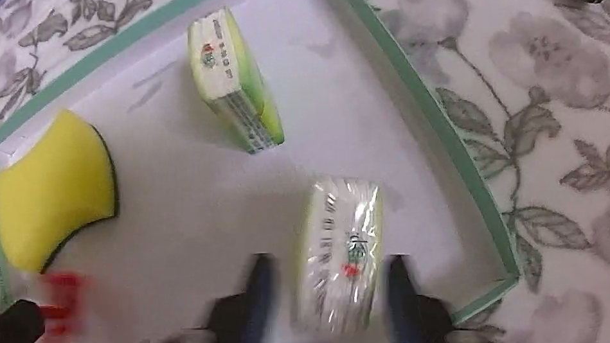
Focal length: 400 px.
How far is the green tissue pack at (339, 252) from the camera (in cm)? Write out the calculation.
Real span ≈ 5.1 cm
Edges: (332, 334), (346, 178)
Apparent span = sqrt((346 - 332)^2 + (334 - 178)^2) = 157 px
Distance from the camera = focal length * real span / apparent span = 400 * 5.1 / 157 = 13.0 cm
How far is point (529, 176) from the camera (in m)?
0.18
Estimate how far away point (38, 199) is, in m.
0.20
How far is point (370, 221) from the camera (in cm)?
12.7
